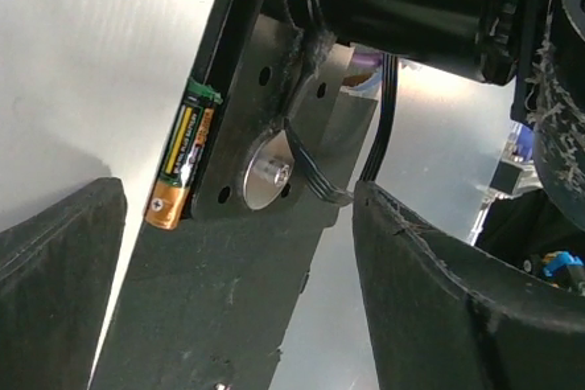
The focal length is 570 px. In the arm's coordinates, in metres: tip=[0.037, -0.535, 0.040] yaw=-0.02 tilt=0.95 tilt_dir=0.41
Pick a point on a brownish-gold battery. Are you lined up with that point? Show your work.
Brownish-gold battery: at (181, 165)
Where the gripper would land if lowered straight down: (163, 153)
Gap right in the picture ≈ 0.004 m
Gap up in the picture ≈ -0.005 m
Picture right, in the arm's axes = (cos(yaw), sin(yaw)) = (cos(-0.02), sin(-0.02)) = (1.000, -0.020)
Picture up, in the arm's axes = (-sin(yaw), cos(yaw)) = (0.020, 1.000)
Move = gap right · picture right + gap up · picture up = 0.004 · (1.000, -0.020) + (-0.005) · (0.020, 1.000) = (0.004, -0.005) m
Goal = tip + move = (0.037, -0.535) + (0.004, -0.005) = (0.041, -0.540) m
Length of the move = √(0.004² + (-0.005)²) = 0.006 m
Lined up (within 0.02 m)? 0.006 < 0.02, so yes
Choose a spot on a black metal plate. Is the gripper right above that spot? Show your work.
Black metal plate: at (225, 316)
Where the gripper would land if lowered straight down: (163, 153)
Gap right in the picture ≈ 0.026 m
Gap up in the picture ≈ -0.093 m
Picture right, in the arm's axes = (cos(yaw), sin(yaw)) = (cos(-0.02), sin(-0.02)) = (1.000, -0.020)
Picture up, in the arm's axes = (-sin(yaw), cos(yaw)) = (0.020, 1.000)
Move = gap right · picture right + gap up · picture up = 0.026 · (1.000, -0.020) + (-0.093) · (0.020, 1.000) = (0.024, -0.094) m
Goal = tip + move = (0.037, -0.535) + (0.024, -0.094) = (0.061, -0.629) m
Length of the move = √(0.024² + (-0.094)²) = 0.097 m
Lined up (within 0.02 m)? 0.097 ≥ 0.02, so no
